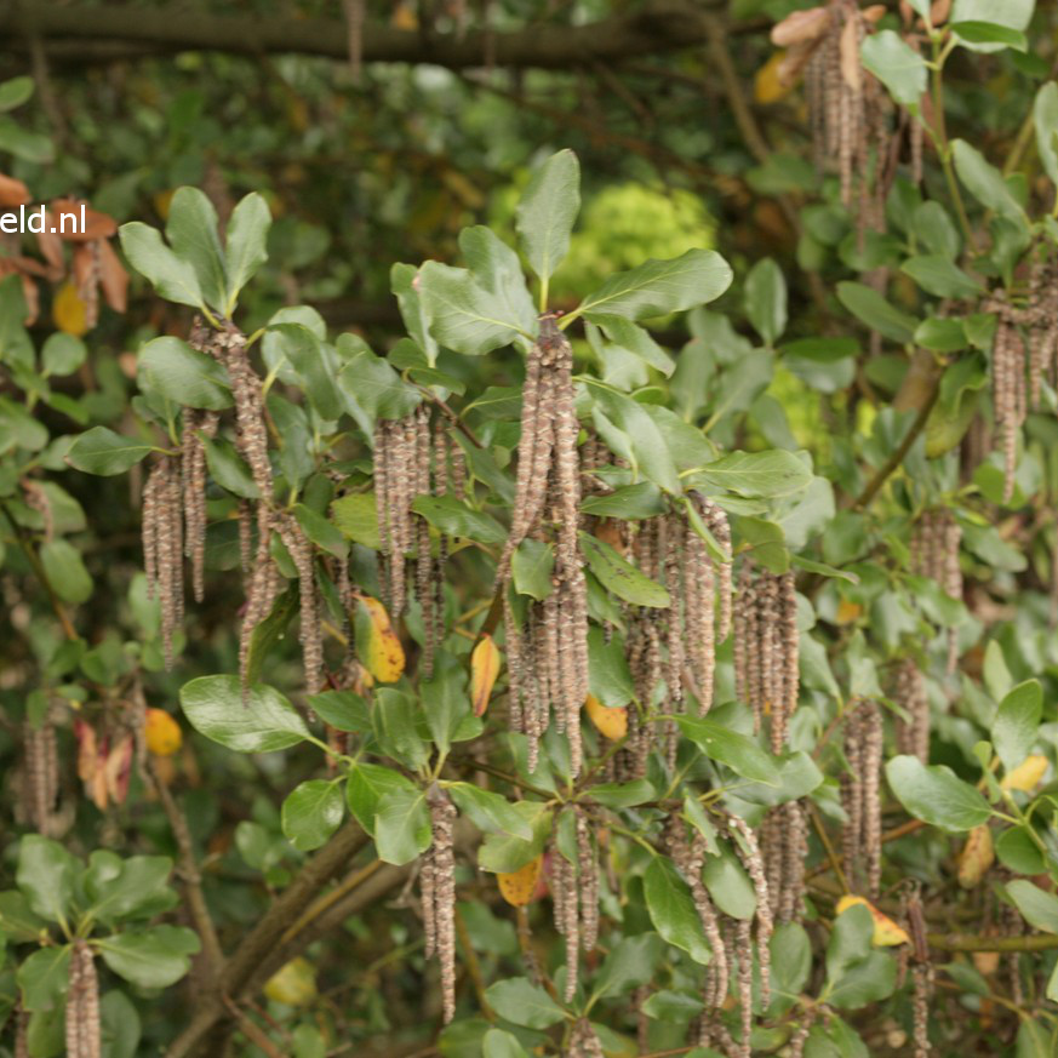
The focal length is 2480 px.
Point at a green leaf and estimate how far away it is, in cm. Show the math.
Position in the image: (661, 287)
Opposite edges: (572, 313), (728, 269)
Apparent span = √((728 − 572)² + (313 − 269)²) = 162 px
True span ≈ 5.9 cm
Depth = focal length × true span ÷ apparent span = 2480 × 5.9 ÷ 162 = 90.3 cm
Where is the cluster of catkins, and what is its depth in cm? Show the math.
Position in the image: (565, 602)
Opposite edges: (549, 313), (572, 775)
Apparent span = √((572 − 549)² + (775 − 313)²) = 463 px
True span ≈ 16.3 cm
Depth = focal length × true span ÷ apparent span = 2480 × 16.3 ÷ 463 = 87.3 cm
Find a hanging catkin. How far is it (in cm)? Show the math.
Position in the image: (441, 892)
Opposite edges: (435, 783), (445, 1022)
Apparent span = √((445 − 435)² + (1022 − 783)²) = 239 px
True span ≈ 9.0 cm
Depth = focal length × true span ÷ apparent span = 2480 × 9.0 ÷ 239 = 93.4 cm
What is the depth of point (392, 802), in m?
0.94
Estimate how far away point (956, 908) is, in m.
1.25
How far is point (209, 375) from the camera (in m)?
0.93
